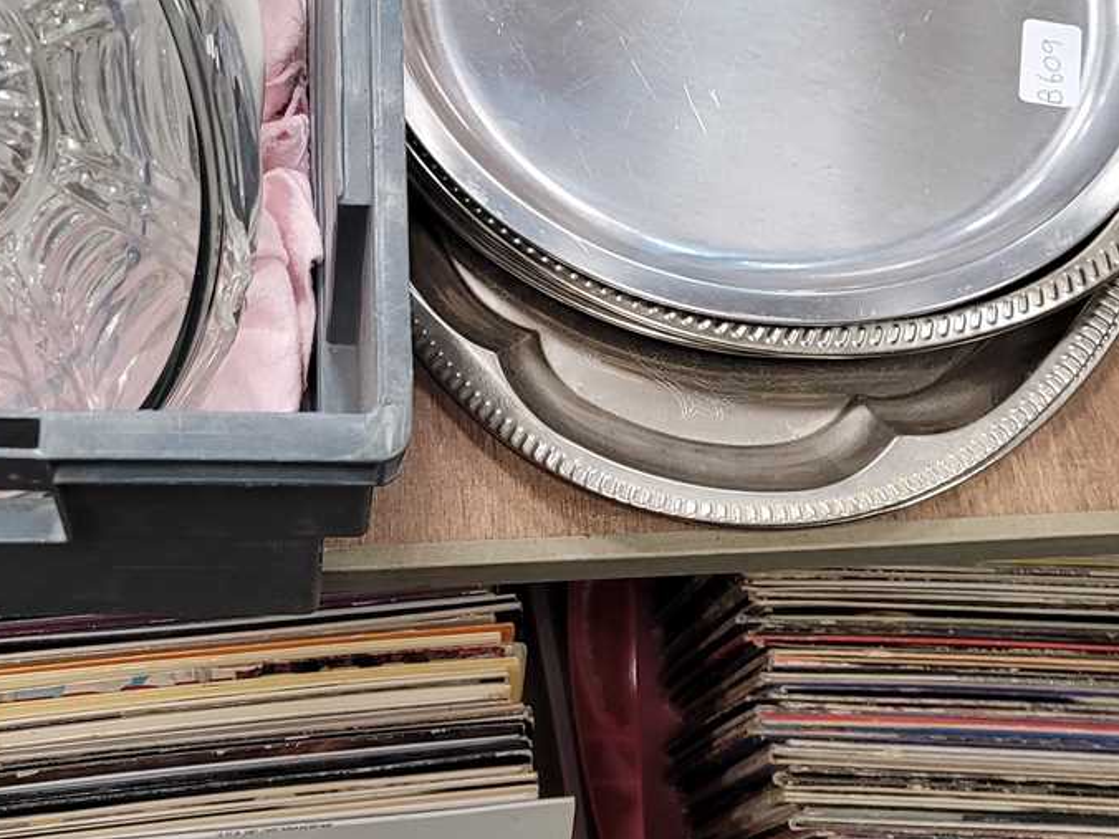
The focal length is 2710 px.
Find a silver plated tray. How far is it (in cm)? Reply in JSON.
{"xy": [740, 401], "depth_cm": 111.5}
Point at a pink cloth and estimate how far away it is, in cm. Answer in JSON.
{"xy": [249, 356], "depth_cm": 102.3}
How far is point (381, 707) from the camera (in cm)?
129.5
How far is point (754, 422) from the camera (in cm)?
111.1
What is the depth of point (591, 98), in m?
1.167
